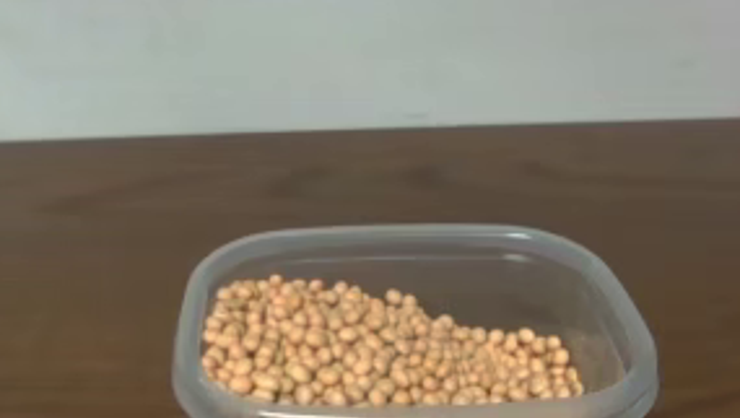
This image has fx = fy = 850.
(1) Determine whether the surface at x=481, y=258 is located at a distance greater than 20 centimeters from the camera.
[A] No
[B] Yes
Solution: [B]
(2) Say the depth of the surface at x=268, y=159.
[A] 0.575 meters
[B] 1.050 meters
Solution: [A]
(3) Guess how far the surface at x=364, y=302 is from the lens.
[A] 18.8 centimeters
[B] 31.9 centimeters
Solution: [B]
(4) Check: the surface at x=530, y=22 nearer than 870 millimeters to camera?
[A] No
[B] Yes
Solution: [B]
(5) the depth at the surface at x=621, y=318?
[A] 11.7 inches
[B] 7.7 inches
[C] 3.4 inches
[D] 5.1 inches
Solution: [A]
